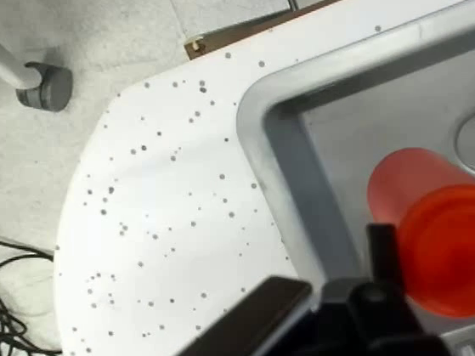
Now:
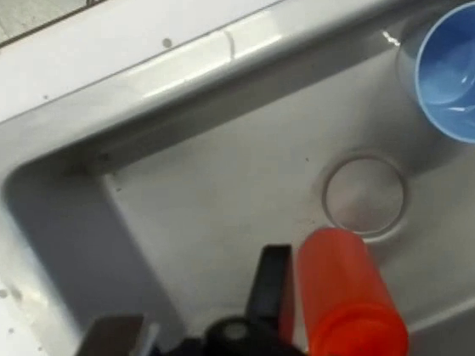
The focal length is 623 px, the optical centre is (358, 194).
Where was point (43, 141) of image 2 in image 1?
[293, 88]
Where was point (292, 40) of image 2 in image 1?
[461, 30]
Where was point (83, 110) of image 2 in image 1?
[320, 70]
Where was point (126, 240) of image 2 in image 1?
[313, 160]
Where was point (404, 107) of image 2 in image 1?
out of view
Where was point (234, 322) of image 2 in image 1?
on the gripper
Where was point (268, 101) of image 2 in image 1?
[423, 66]
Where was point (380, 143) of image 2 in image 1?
out of view
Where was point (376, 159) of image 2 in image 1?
out of view
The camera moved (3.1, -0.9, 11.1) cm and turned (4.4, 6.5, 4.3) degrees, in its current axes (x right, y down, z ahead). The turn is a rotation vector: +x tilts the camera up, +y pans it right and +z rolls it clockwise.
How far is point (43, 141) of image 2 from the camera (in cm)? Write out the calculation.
In image 1: (293, 88)
Lens distortion: small
Corrected for the turn = (293, 88) rotated by (-4.4, -6.5, -4.3) degrees = (215, 143)
Shift in x = 215 − 43 = 172 px
Pixels from centre = 215 − 358 = -143 px
Depth = (focal length × move right − pixels from centre × move ahead) / shift = (623 × 3.1 − (-143) × 11.1) / 172 = (1931.3 − (-1587.3)) / 172 = 3518.6 / 172 = 20.5 cm
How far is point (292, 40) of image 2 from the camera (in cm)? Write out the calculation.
In image 1: (461, 30)
Lens distortion: small
Corrected for the turn = (461, 30) rotated by (-4.4, -6.5, -4.3) degrees = (378, 77)
Shift in x = 378 − 292 = 86 px
Pixels from centre = 378 − 358 = 20 px
Depth = (focal length × move right − pixels from centre × move ahead) / shift = (623 × 3.1 − 20 × 11.1) / 86 = (1931.3 − 222) / 86 = 1709.3 / 86 = 19.9 cm
